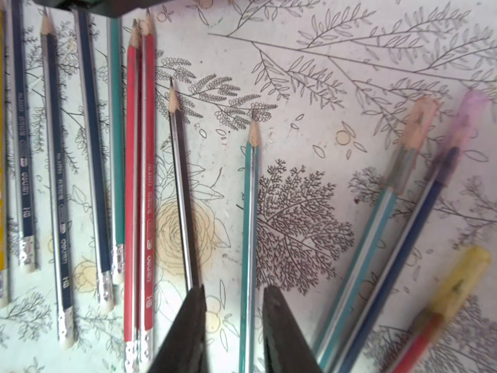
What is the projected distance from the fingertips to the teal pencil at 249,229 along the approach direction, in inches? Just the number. 1.8
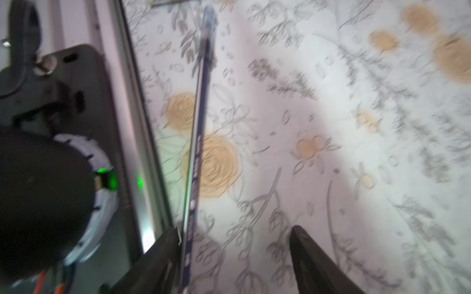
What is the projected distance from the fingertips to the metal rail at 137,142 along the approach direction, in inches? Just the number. 1.5
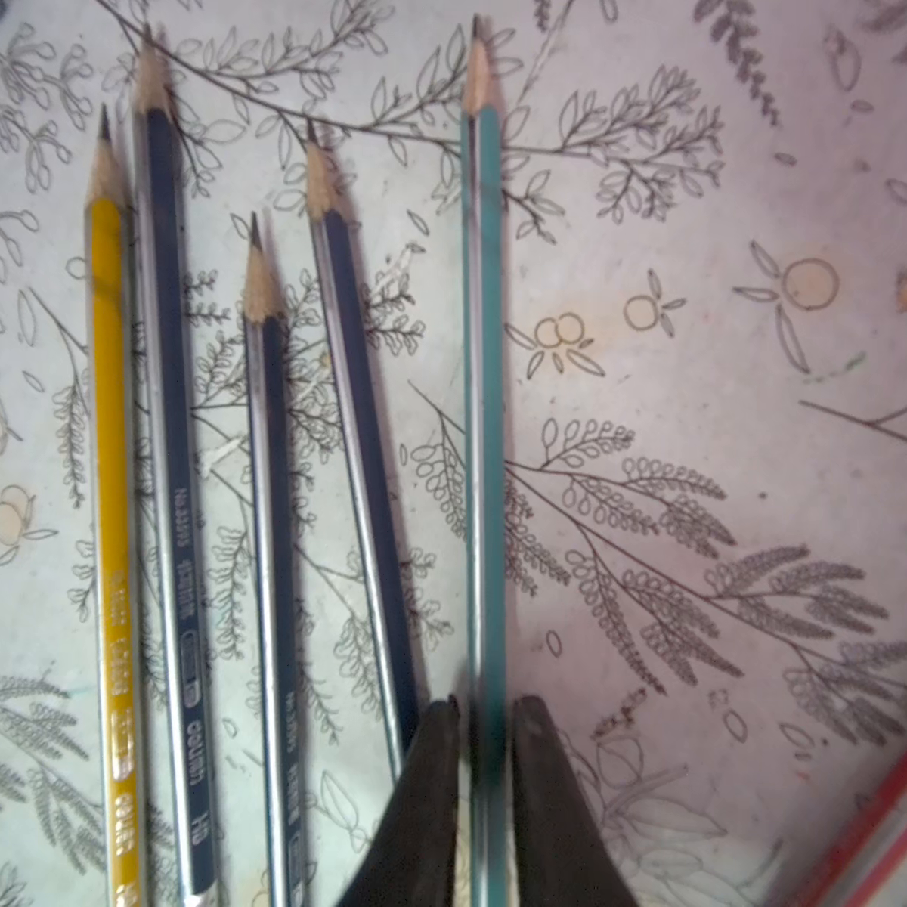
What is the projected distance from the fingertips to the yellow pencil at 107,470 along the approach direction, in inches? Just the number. 1.1
